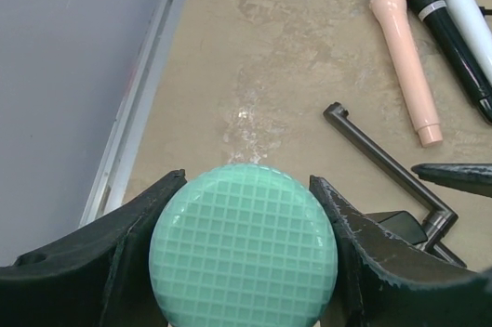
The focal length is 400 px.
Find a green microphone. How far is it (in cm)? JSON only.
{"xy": [243, 250], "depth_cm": 8.9}
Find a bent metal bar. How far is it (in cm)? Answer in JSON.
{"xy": [381, 159], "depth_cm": 46.8}
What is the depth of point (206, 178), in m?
0.09
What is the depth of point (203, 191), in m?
0.09
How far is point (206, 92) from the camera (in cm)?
53.5
